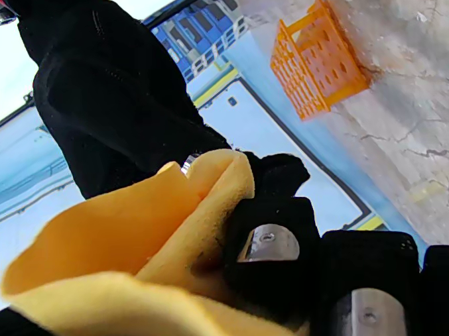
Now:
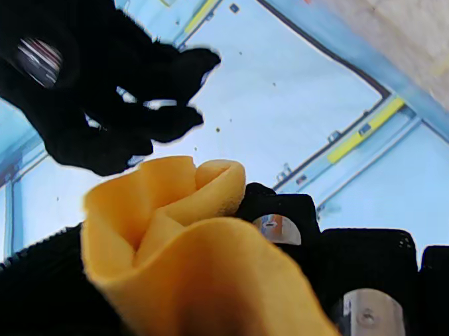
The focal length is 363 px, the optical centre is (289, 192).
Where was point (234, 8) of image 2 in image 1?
[232, 101]
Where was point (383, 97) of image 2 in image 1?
[363, 213]
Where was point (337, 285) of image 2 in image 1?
on the gripper
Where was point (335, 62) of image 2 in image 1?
[322, 171]
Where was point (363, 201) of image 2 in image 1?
hidden
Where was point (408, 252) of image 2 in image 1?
on the gripper
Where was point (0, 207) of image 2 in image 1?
out of view
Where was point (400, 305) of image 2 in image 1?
on the gripper
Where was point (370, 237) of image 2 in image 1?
on the gripper
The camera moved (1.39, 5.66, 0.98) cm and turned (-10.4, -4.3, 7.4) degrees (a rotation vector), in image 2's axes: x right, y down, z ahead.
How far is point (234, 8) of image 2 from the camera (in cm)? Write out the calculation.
Match in image 1: (232, 101)
Lens distortion: small
With the camera's turn undone = (232, 101) rotated by (10.4, 4.3, -7.4) degrees = (241, 35)
Shift in y = 35 - 8 = 27 px
Pixels from centre = 35 - 192 = -157 px
Depth = (focal length * move down - pixels from centre * move ahead) / shift = (363 * 5.66 - (-157) * 0.98) / 27 = (2054.58 - (-153.86)) / 27 = 2208.44 / 27 = 81.8 cm
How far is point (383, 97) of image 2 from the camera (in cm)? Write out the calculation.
Match in image 1: (363, 213)
Lens distortion: small
With the camera's turn undone = (363, 213) rotated by (10.4, 4.3, -7.4) degrees = (390, 135)
Shift in y = 135 - 97 = 38 px
Pixels from centre = 135 - 192 = -57 px
Depth = (focal length * move down - pixels from centre * move ahead) / shift = (363 * 5.66 - (-57) * 0.98) / 38 = (2054.58 - (-55.86)) / 38 = 2110.44 / 38 = 55.5 cm
